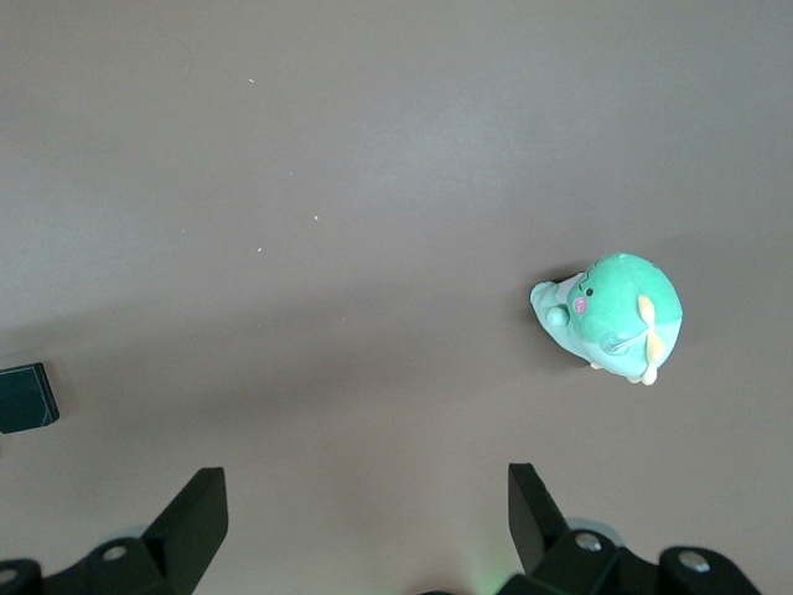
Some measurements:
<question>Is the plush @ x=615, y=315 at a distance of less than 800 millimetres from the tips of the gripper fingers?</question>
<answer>yes</answer>
